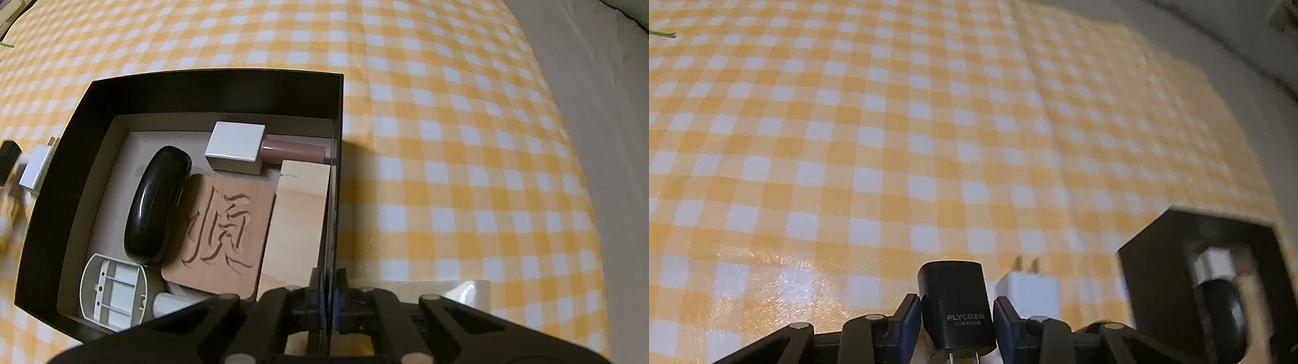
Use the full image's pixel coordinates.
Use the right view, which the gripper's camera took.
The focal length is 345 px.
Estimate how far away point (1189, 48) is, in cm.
63.7
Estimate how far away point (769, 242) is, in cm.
18.6
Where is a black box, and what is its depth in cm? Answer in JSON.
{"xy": [1162, 264], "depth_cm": 21.5}
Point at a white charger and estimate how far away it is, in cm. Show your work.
Location: (1028, 292)
Opposite edges: (1010, 271), (1061, 317)
Size in the image = √((1061 − 1010)² + (317 − 271)²) = 69 px
Real size ≈ 4.3 cm
Distance = focal length × real size / size in the image = 345 × 4.3 / 69 = 21.5 cm
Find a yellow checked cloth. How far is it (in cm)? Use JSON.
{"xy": [865, 117], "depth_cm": 26.2}
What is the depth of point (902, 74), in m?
0.303
